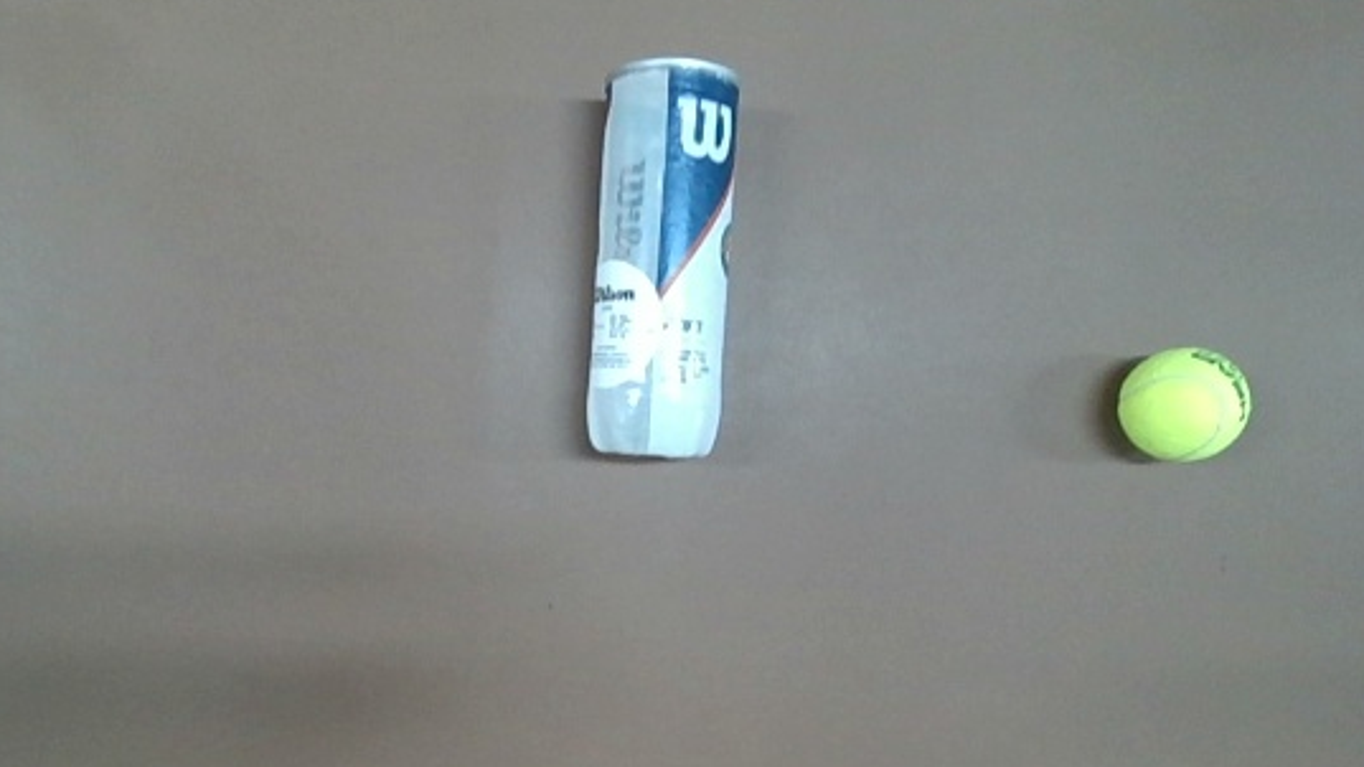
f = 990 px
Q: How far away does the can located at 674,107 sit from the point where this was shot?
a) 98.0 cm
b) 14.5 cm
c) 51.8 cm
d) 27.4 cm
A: c) 51.8 cm
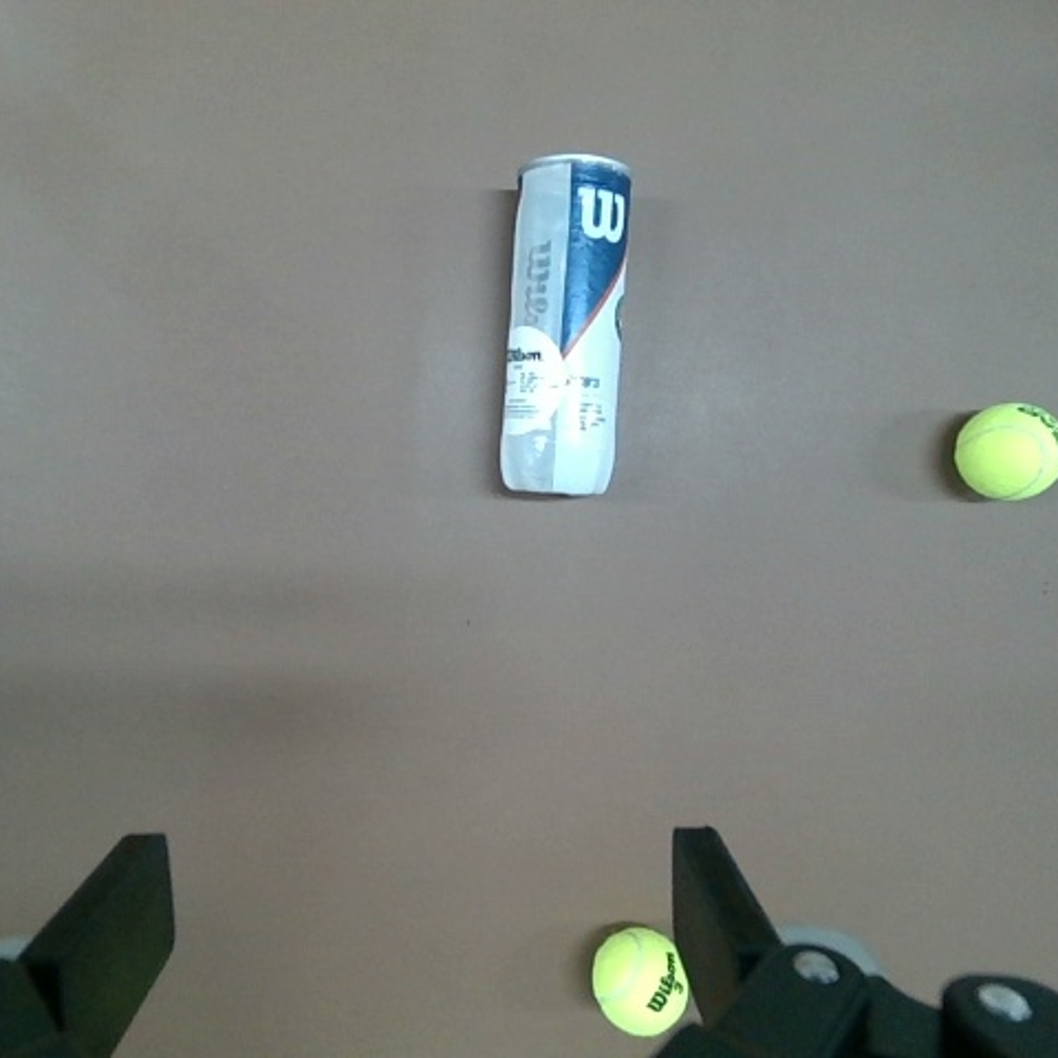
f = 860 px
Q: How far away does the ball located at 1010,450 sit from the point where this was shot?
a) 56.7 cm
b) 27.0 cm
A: a) 56.7 cm
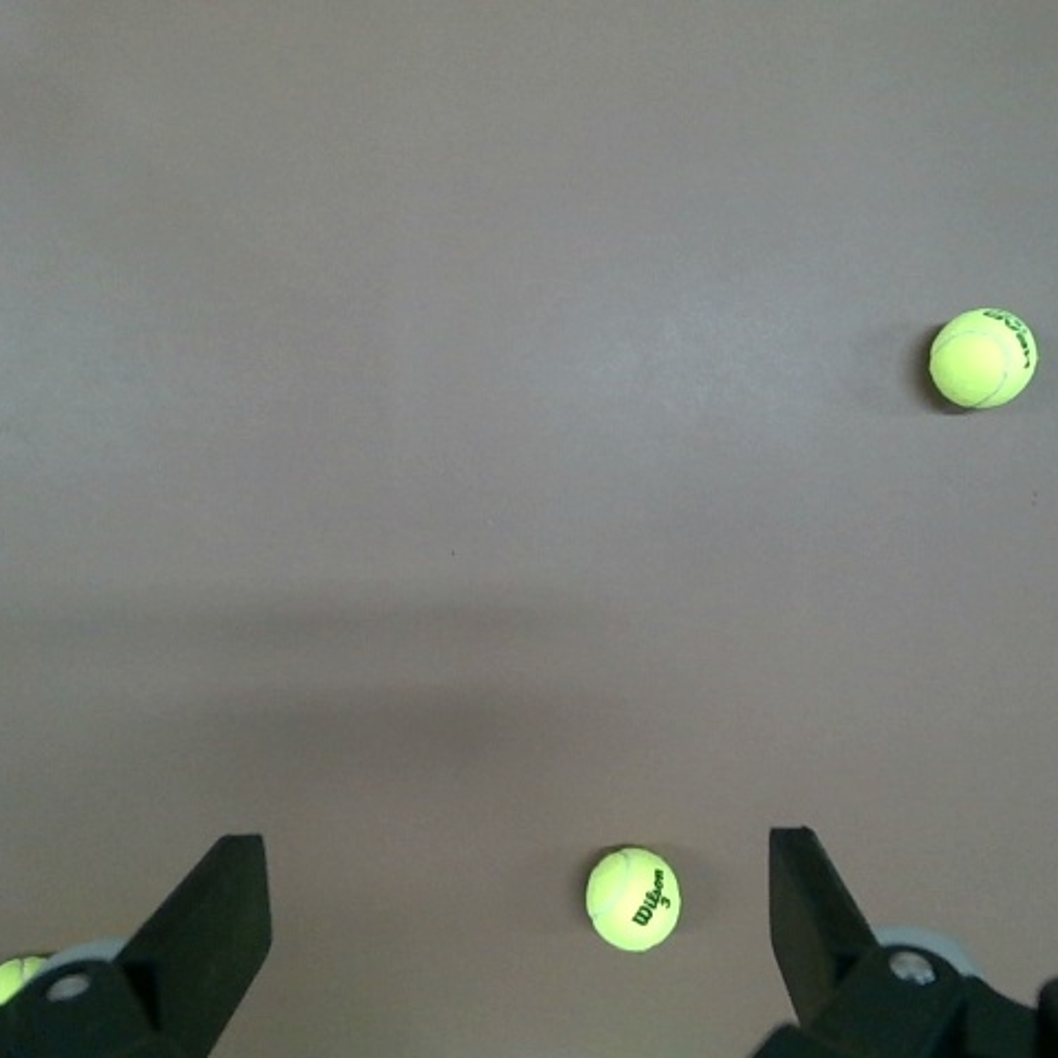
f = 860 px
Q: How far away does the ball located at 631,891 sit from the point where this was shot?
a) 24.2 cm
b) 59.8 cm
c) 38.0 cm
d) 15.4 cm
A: b) 59.8 cm
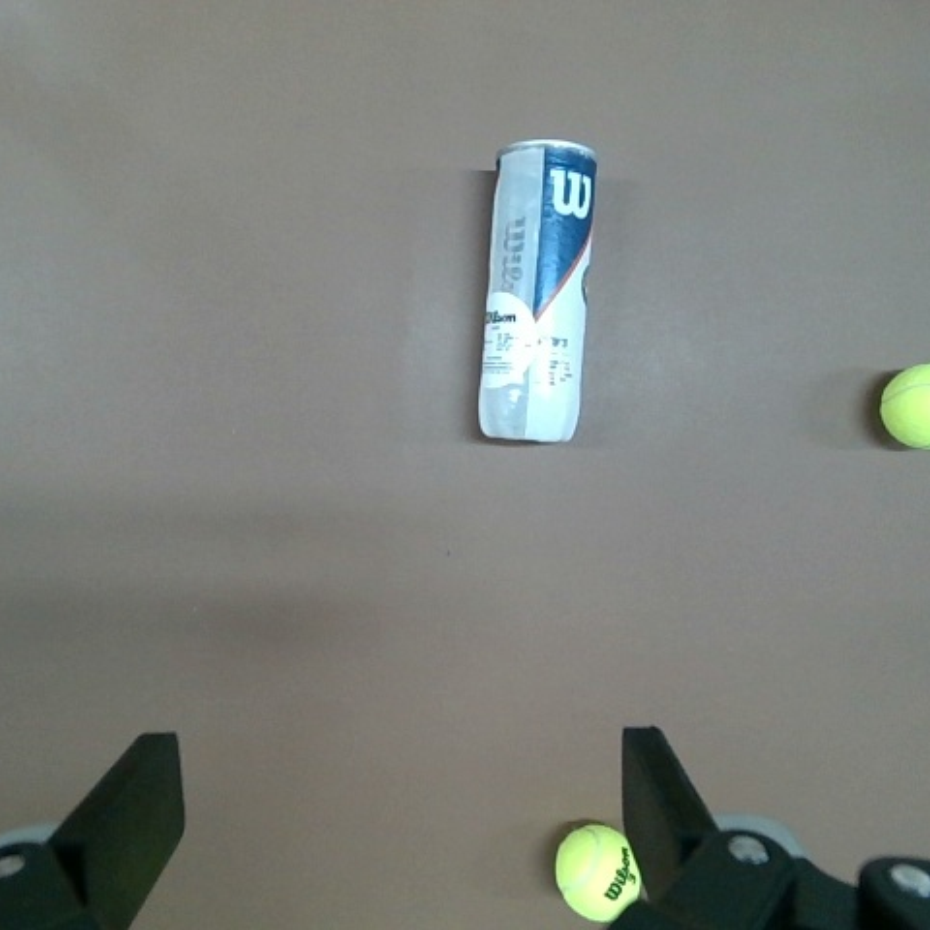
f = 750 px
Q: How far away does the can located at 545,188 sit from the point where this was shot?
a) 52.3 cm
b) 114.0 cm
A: a) 52.3 cm
